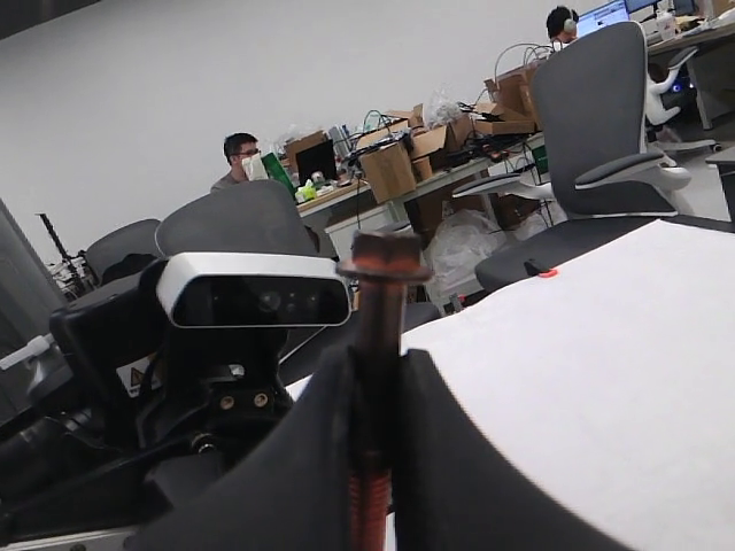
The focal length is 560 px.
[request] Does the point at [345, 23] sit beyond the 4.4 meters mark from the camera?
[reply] No
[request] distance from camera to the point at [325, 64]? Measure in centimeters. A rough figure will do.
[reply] Approx. 305 centimeters
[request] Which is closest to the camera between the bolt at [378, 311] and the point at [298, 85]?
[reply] The bolt at [378, 311]
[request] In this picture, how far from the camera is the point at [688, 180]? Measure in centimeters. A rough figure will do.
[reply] Approx. 131 centimeters
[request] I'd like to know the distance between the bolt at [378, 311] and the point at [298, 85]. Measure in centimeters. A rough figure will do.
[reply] Approx. 312 centimeters
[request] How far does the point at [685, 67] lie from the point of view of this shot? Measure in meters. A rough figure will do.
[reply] Approx. 3.12 meters
